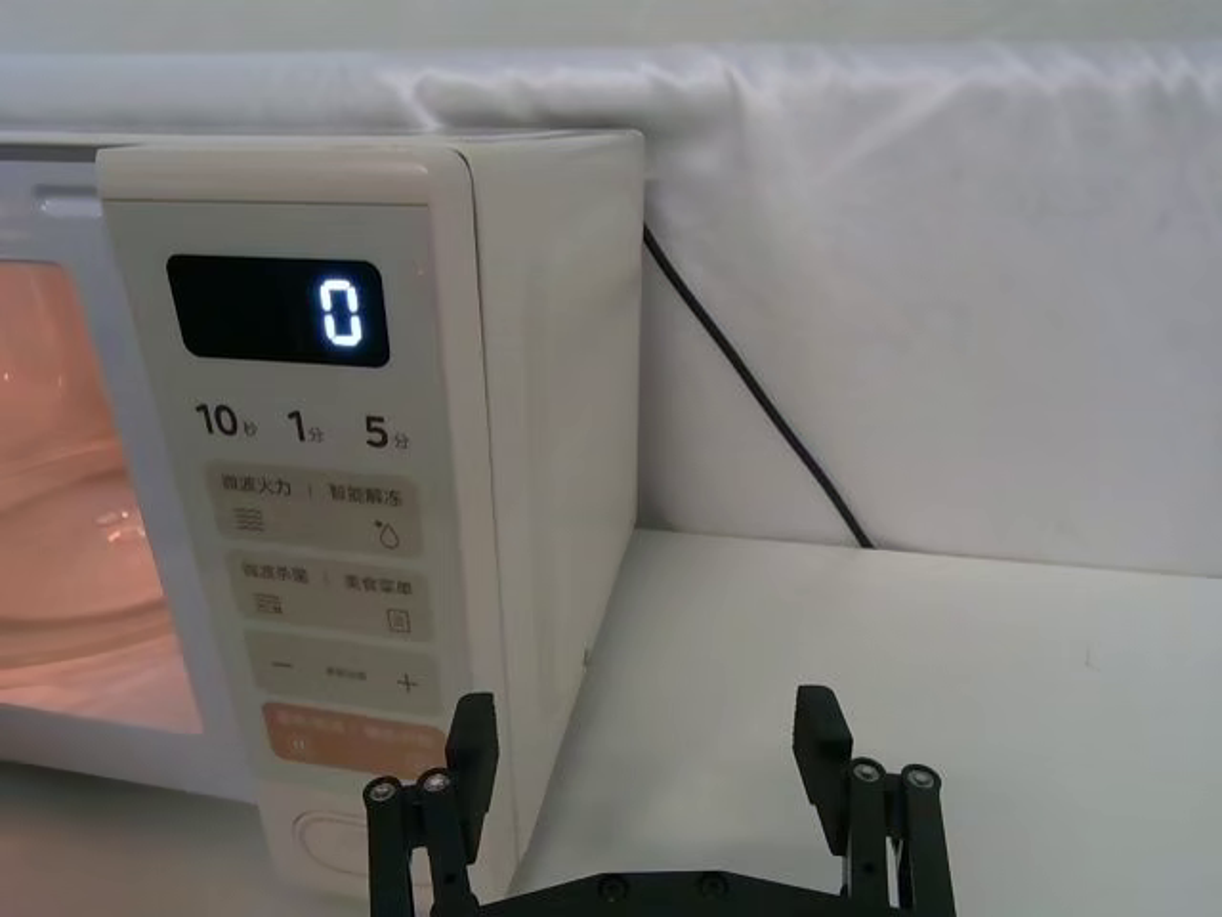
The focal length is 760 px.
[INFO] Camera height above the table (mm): 258
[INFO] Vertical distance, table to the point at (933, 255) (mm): 195
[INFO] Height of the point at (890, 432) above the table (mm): 87
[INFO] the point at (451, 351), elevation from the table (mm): 212
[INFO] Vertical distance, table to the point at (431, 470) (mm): 183
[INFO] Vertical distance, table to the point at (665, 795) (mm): 0
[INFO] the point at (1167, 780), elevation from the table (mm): 0
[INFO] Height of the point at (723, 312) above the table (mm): 157
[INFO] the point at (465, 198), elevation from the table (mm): 244
